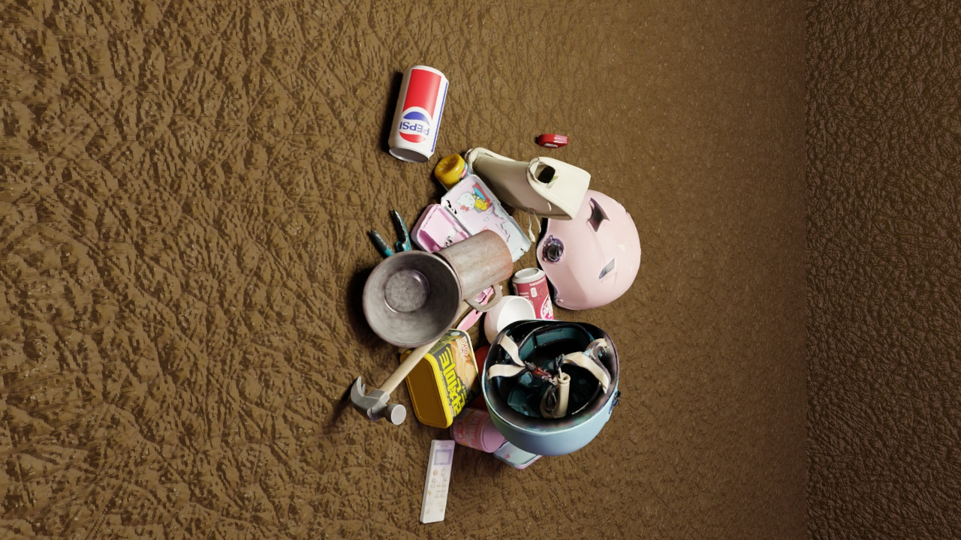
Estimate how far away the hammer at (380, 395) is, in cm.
105.5
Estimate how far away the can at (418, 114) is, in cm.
104.7
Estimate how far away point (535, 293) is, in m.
1.270
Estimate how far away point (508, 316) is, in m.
1.222
